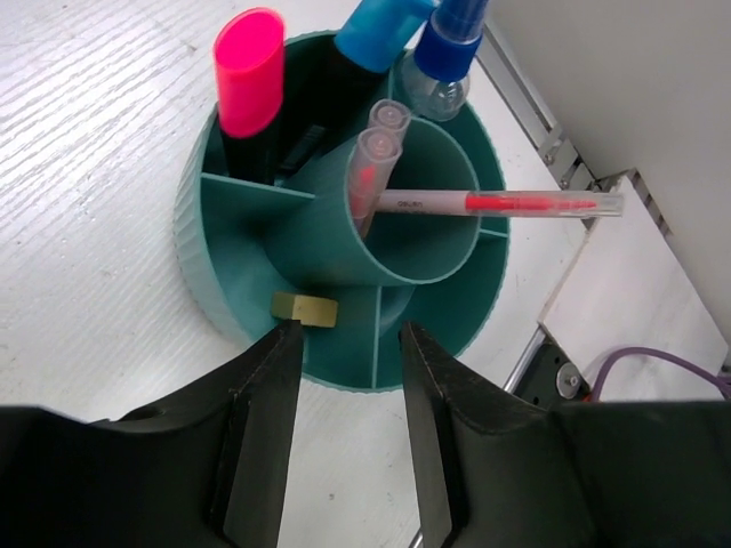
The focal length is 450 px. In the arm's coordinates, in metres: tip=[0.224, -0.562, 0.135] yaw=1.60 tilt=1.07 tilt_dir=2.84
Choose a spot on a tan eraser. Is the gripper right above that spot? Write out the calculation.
Tan eraser: pixel (313, 311)
Spot straight below the gripper: (252, 326)
Gap right in the image ≈ 0.011 m
Gap up in the image ≈ 0.008 m
Image right, in the arm's axes = (cos(yaw), sin(yaw)) = (cos(1.60), sin(1.60)) = (-0.029, 1.000)
Image up, in the arm's axes = (-sin(yaw), cos(yaw)) = (-1.000, -0.029)
Move = gap right × image right + gap up × image up = 0.011 × (-0.029, 1.000) + 0.008 × (-1.000, -0.029) = (-0.008, 0.011) m
Target = tip + move = (0.224, -0.562) + (-0.008, 0.011) = (0.216, -0.551) m
Length of the move = √((-0.008)² + 0.011²) = 0.014 m
Lined up (within 0.02 m)? 0.014 < 0.02, so yes
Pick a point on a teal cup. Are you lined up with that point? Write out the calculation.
Teal cup: pixel (315, 248)
Spot straight below the gripper: (252, 326)
Gap right in the image ≈ 0.002 m
Gap up in the image ≈ 0.032 m
Image right, in the arm's axes = (cos(yaw), sin(yaw)) = (cos(1.60), sin(1.60)) = (-0.029, 1.000)
Image up, in the arm's axes = (-sin(yaw), cos(yaw)) = (-1.000, -0.029)
Move = gap right × image right + gap up × image up = 0.002 × (-0.029, 1.000) + 0.032 × (-1.000, -0.029) = (-0.032, 0.001) m
Target = tip + move = (0.224, -0.562) + (-0.032, 0.001) = (0.192, -0.561) m
Length of the move = √((-0.032)² + 0.001²) = 0.032 m
Lined up (within 0.02 m)? 0.032 ≥ 0.02, so no
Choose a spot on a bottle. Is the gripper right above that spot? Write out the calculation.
Bottle: pixel (361, 54)
Spot straight below the gripper: (252, 326)
Gap right in the image ≈ 0.011 m
Gap up in the image ≈ 0.106 m
Image right, in the arm's axes = (cos(yaw), sin(yaw)) = (cos(1.60), sin(1.60)) = (-0.029, 1.000)
Image up, in the arm's axes = (-sin(yaw), cos(yaw)) = (-1.000, -0.029)
Move = gap right × image right + gap up × image up = 0.011 × (-0.029, 1.000) + 0.106 × (-1.000, -0.029) = (-0.106, 0.008) m
Target = tip + move = (0.224, -0.562) + (-0.106, 0.008) = (0.118, -0.554) m
Length of the move = √((-0.106)² + 0.008²) = 0.106 m
Lined up (within 0.02 m)? 0.106 ≥ 0.02, so no
